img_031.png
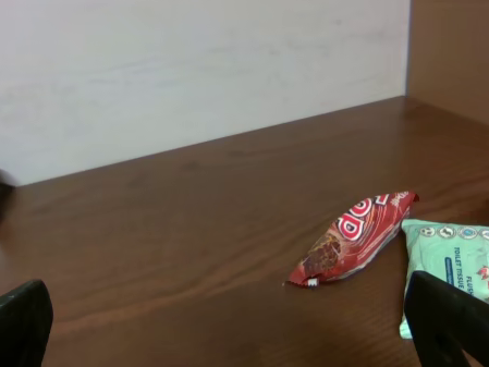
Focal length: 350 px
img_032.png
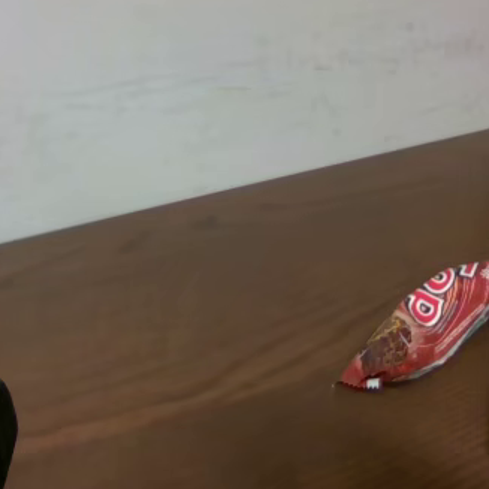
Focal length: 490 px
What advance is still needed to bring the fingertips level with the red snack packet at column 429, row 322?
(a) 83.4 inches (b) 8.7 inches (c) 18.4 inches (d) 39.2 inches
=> (b) 8.7 inches
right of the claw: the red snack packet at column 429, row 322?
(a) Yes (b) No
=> (a) Yes
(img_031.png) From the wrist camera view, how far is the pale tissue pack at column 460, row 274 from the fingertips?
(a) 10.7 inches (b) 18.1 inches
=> (a) 10.7 inches
